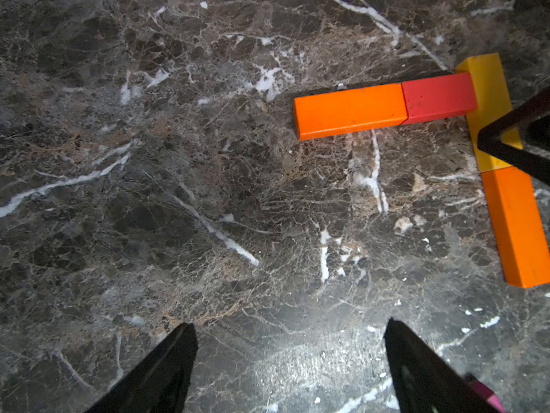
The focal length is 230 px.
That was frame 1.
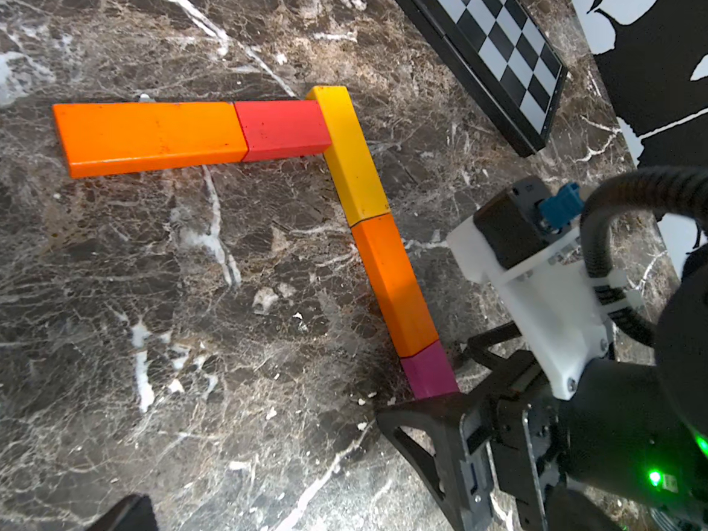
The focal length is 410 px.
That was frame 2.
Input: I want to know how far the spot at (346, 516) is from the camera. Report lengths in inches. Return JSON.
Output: {"value_in": 8.9}
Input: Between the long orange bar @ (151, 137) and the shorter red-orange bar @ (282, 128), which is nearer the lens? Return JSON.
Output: {"value": "long orange bar"}
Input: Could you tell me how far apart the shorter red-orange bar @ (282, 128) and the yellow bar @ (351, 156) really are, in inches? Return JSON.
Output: {"value_in": 2.0}
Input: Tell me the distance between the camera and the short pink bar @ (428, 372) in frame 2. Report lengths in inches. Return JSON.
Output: {"value_in": 10.6}
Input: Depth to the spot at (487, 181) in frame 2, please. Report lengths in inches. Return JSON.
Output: {"value_in": 15.3}
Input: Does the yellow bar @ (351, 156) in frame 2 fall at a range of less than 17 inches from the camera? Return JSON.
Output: {"value": true}
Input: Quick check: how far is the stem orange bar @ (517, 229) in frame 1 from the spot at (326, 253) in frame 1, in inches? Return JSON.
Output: {"value_in": 6.1}
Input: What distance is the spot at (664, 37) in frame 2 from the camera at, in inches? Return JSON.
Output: {"value_in": 24.3}
